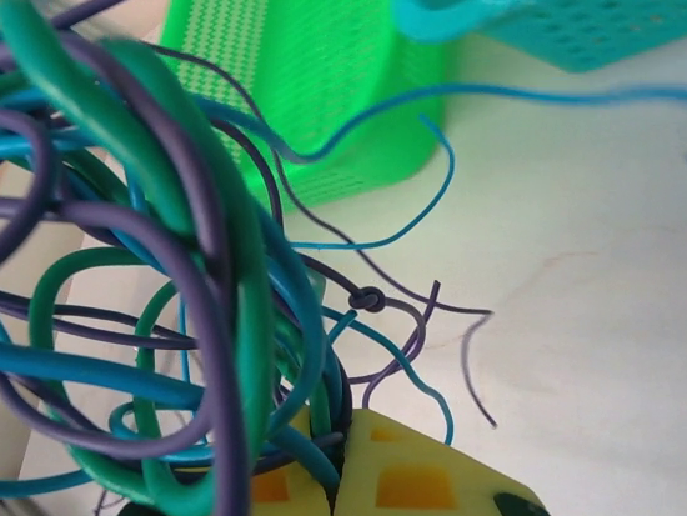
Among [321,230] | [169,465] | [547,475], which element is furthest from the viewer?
[321,230]

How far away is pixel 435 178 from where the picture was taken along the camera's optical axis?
305mm

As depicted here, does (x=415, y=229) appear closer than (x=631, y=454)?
No

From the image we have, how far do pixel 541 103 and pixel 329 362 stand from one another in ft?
0.786

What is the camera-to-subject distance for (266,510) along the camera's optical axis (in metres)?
0.060

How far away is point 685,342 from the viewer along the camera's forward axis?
0.197 meters

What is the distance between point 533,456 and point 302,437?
190mm

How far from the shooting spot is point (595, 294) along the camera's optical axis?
224 millimetres

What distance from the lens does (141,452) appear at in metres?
0.060

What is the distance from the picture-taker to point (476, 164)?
0.287m

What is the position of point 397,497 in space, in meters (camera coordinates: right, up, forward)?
(0.008, -0.035, 0.071)

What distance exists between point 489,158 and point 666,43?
9.4 centimetres

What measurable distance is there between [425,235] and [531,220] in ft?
0.211

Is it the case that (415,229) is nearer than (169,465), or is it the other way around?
(169,465)

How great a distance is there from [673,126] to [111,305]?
1.913ft

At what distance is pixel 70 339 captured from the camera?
2.118 feet

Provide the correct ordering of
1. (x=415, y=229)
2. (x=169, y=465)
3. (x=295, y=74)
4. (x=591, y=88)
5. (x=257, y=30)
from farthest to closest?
(x=257, y=30) → (x=295, y=74) → (x=415, y=229) → (x=591, y=88) → (x=169, y=465)

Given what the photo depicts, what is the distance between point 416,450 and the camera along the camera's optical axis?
75 millimetres

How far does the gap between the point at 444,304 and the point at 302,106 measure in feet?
0.744

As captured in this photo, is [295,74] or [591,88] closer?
[591,88]

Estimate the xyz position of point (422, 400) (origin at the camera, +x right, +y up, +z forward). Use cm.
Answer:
(4.3, -7.8, 26.9)

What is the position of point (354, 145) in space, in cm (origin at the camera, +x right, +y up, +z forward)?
(0.5, 5.5, 24.2)

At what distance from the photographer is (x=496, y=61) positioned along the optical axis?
0.974 ft
